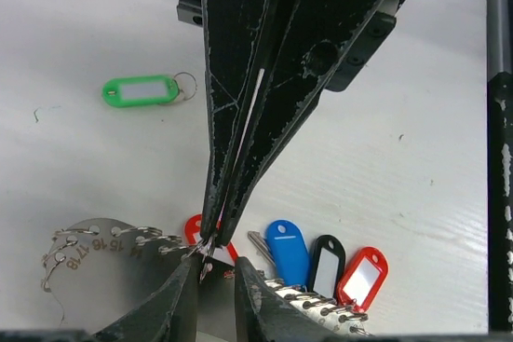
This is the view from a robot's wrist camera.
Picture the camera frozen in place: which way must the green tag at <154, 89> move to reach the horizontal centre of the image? right
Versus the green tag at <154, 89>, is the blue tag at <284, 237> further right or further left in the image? right
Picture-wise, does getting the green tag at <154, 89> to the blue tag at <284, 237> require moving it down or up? down
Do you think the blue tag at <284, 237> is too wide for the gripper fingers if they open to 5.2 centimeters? no
